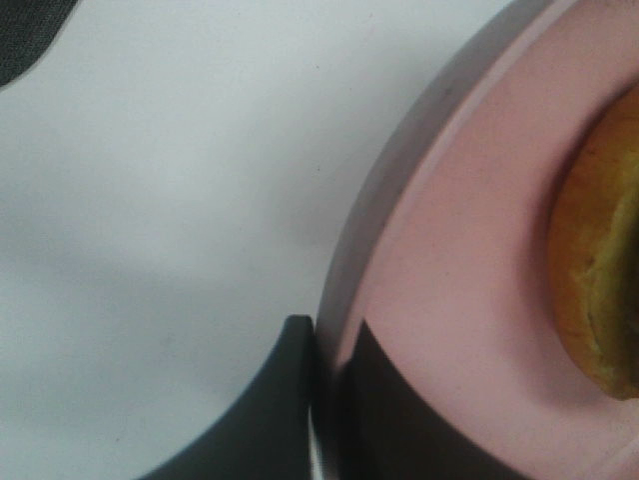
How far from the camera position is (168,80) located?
18.6 centimetres

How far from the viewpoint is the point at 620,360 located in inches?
5.06

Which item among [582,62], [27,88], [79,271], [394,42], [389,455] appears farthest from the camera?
[394,42]

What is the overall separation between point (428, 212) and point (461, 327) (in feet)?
0.114

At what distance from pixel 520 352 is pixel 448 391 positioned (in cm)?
2.4

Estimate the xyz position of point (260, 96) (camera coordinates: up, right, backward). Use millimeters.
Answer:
(50, -24, -199)

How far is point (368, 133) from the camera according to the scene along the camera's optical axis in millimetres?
223

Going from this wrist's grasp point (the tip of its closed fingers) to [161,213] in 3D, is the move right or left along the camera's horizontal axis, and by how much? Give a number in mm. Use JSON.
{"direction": "left", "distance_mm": 63}

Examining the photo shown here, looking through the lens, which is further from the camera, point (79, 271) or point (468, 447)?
point (79, 271)

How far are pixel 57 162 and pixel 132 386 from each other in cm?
9.9

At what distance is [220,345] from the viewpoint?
0.226m

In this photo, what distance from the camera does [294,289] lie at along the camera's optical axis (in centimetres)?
23.3

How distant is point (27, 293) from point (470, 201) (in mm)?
163

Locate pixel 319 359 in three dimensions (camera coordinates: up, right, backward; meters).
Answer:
(-0.028, 0.000, -0.100)

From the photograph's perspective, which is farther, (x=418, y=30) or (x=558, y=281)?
(x=418, y=30)

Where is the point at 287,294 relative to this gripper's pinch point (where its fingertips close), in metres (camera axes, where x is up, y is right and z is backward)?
(-0.003, -0.016, -0.112)

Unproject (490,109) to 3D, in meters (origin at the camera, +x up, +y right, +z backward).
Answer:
(0.024, 0.036, -0.106)

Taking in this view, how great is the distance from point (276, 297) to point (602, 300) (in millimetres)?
141

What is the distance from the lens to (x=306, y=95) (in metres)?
0.205

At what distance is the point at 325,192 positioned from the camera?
0.223 m

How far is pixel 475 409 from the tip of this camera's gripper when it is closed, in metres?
0.047

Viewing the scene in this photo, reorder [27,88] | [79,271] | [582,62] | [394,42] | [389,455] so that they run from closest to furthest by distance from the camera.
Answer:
1. [389,455]
2. [582,62]
3. [27,88]
4. [79,271]
5. [394,42]

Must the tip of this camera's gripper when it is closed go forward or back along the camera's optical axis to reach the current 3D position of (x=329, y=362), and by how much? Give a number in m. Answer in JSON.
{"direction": "back", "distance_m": 0.024}

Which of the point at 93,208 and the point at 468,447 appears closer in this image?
the point at 468,447

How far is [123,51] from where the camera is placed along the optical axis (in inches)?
6.97

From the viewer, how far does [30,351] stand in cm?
19.3

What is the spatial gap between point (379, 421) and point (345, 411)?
15mm
